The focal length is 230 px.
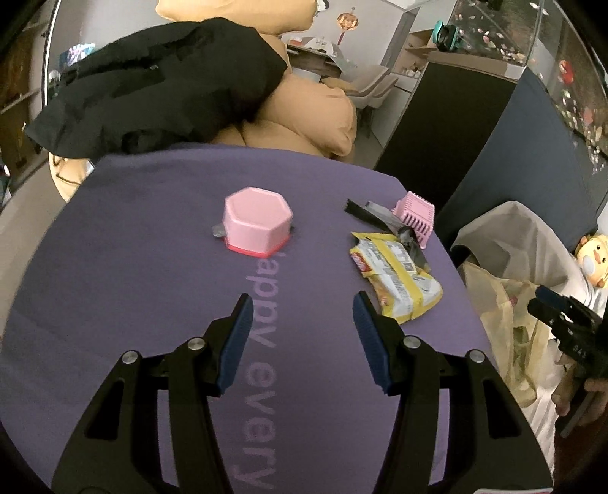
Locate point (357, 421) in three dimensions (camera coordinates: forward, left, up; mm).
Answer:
(128, -39, -128)

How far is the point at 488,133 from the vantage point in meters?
0.309

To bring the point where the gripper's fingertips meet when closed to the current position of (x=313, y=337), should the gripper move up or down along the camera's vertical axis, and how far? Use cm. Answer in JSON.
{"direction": "down", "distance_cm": 3.9}

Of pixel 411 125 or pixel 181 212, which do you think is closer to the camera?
pixel 181 212

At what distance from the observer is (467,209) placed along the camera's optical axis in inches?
16.83

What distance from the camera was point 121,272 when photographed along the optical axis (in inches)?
6.21

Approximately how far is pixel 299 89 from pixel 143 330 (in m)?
0.572

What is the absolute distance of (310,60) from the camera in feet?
6.414

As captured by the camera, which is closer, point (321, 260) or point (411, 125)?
point (321, 260)

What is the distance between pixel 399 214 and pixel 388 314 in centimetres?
15.6

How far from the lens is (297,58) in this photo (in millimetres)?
1984

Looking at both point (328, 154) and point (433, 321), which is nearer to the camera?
point (433, 321)

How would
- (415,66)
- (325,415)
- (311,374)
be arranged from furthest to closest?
(415,66) > (311,374) > (325,415)

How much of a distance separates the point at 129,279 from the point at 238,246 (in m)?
0.107

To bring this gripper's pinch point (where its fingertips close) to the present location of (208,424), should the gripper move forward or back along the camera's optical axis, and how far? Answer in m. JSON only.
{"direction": "back", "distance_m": 0.087}

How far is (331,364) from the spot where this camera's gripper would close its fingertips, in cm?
6.8

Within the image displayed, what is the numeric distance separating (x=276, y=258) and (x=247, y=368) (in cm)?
10.6

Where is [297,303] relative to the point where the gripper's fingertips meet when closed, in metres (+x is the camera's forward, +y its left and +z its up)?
(0.060, 0.004, -0.016)

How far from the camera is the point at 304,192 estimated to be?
1.008 feet

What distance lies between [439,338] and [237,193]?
0.252 meters

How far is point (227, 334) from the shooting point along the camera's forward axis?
82mm

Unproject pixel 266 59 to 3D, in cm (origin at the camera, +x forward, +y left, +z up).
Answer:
(46.5, 9.2, 47.8)

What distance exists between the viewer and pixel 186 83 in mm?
307

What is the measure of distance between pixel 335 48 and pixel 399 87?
2.997ft

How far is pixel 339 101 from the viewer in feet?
1.451

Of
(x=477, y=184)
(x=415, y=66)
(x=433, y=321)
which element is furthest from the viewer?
(x=415, y=66)

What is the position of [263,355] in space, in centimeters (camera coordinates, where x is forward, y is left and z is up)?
(15.1, 2.7, -8.0)
